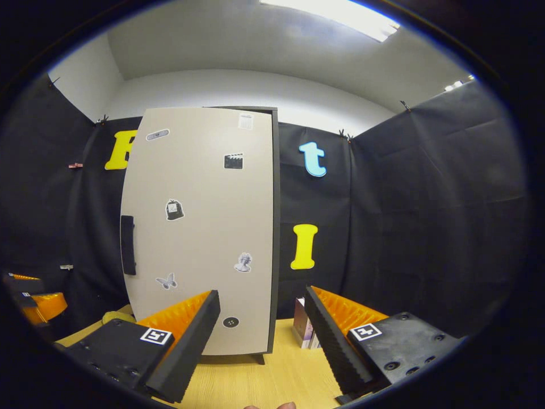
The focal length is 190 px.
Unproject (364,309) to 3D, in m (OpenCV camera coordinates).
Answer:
(0.062, 0.076, 0.089)

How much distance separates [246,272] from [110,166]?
38.10 inches

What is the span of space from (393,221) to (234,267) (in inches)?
34.45

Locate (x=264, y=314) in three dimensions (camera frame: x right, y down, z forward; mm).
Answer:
(-12, 289, 353)

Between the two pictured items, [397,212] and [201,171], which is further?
[397,212]

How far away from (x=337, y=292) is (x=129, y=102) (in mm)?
2170

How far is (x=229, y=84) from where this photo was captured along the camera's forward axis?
1.270m

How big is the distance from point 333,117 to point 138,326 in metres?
1.920

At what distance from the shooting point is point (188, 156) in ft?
1.135

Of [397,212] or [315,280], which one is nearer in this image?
[397,212]

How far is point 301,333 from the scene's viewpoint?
1.664 ft

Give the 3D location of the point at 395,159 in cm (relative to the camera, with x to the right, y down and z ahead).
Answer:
(69.5, -28.3, 82.2)

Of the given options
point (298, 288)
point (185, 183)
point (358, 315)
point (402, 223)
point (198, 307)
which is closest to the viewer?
point (358, 315)

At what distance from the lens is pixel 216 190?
358 mm

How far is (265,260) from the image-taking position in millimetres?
375

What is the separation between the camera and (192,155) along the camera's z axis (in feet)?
1.146

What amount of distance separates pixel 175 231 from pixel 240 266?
0.155 metres

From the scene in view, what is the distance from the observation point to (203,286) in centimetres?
31.4

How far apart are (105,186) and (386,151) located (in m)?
1.585

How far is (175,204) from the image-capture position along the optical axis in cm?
32.3

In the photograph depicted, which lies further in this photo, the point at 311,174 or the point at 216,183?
the point at 311,174

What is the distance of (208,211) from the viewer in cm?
34.6

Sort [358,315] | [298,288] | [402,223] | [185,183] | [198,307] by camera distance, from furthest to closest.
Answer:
[298,288] > [402,223] > [185,183] > [198,307] > [358,315]
